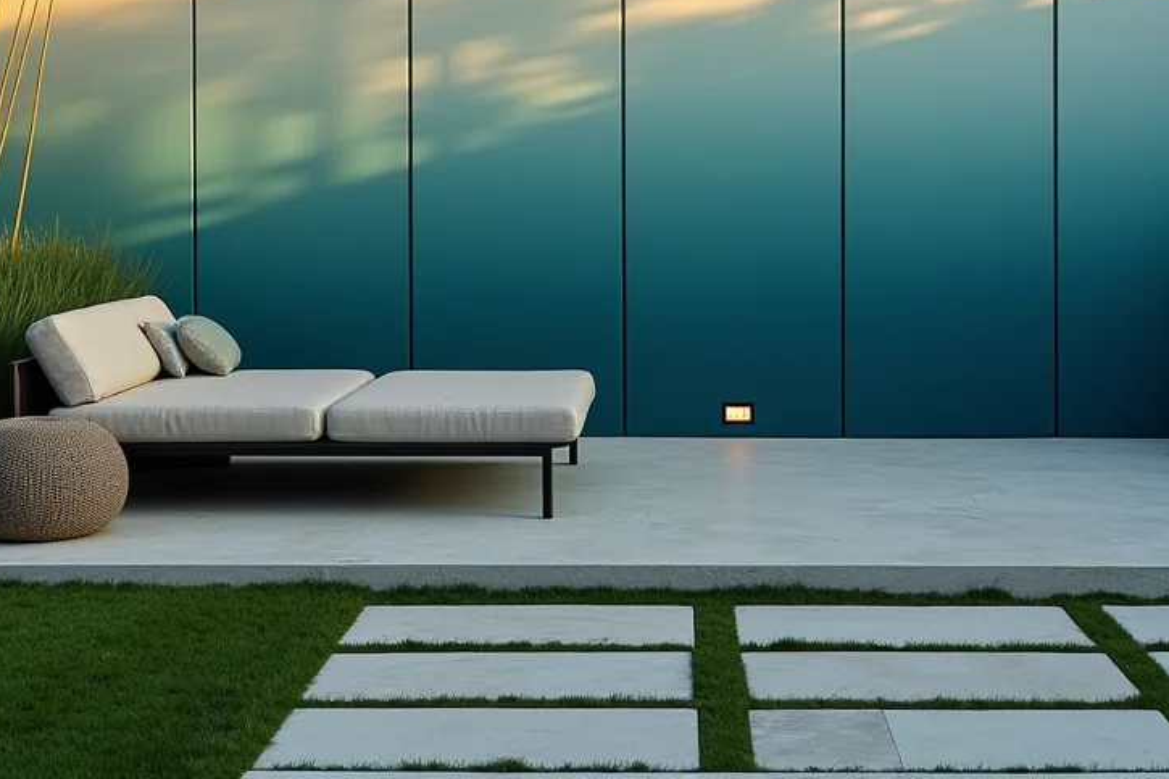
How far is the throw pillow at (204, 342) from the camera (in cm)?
585.2
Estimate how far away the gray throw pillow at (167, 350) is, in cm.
577.0
